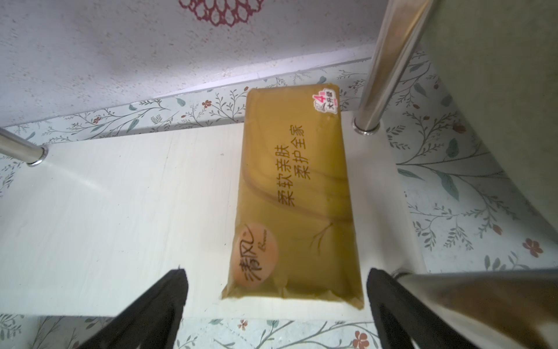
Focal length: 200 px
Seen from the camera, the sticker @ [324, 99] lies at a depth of 15.7 cm.
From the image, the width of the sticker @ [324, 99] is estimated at 2.0 cm.
